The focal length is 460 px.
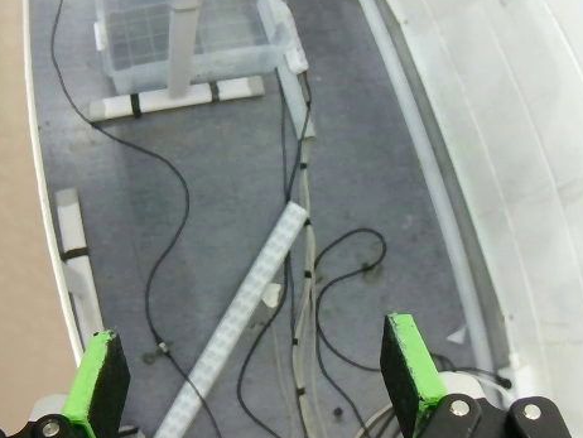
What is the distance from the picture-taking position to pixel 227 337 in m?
1.141

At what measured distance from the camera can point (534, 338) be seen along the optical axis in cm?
115.0

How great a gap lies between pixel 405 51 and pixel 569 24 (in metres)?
0.661

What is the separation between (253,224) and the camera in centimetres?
123.3

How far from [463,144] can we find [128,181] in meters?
0.967

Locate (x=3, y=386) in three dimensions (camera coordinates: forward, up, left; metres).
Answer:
(0.249, -0.112, 0.191)

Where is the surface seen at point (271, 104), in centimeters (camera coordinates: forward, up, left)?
(132.5, 33.8, 5.7)

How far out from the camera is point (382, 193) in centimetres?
134.7

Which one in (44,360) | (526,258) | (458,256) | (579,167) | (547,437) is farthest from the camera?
(458,256)

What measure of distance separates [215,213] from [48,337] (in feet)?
3.127

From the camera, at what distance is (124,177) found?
1174 millimetres

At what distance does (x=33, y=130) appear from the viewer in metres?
0.292

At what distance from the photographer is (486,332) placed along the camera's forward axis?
1.307 meters

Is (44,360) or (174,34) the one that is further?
(174,34)

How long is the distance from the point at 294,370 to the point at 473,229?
2.223 ft

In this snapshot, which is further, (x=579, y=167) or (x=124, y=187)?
(x=124, y=187)

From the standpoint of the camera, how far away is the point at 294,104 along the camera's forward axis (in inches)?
52.60

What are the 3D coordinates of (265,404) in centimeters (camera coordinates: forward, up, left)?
(113.0, -48.3, 6.5)

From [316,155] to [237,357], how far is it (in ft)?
1.989

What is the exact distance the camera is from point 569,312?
1.012m

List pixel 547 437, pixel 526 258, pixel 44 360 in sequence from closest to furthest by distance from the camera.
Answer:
pixel 547 437 < pixel 44 360 < pixel 526 258

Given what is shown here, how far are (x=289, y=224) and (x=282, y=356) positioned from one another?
0.355m

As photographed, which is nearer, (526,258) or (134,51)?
(526,258)
